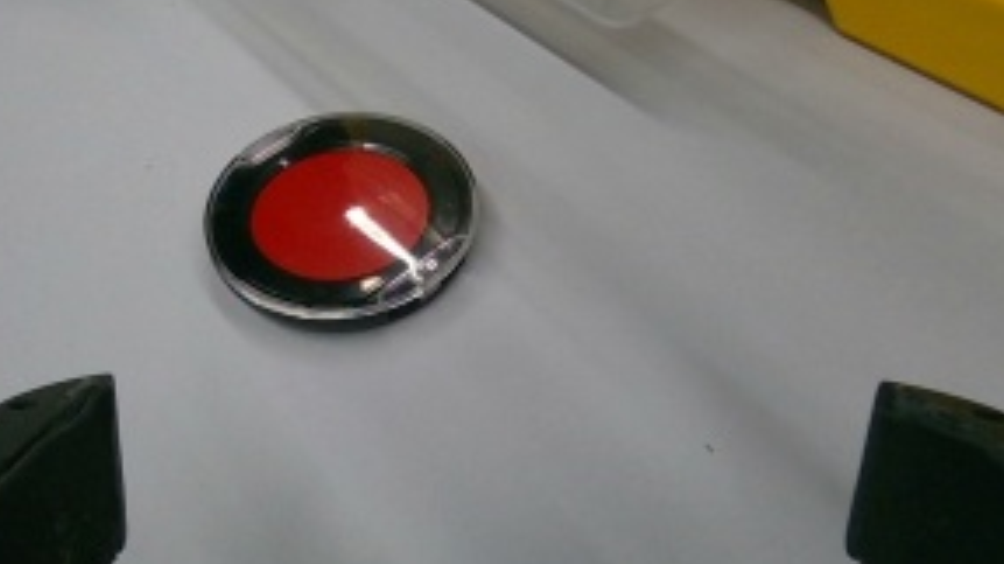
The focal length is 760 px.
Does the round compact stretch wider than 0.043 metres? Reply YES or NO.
YES
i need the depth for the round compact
Along the camera's viewing axis, the round compact is 0.171 metres out.
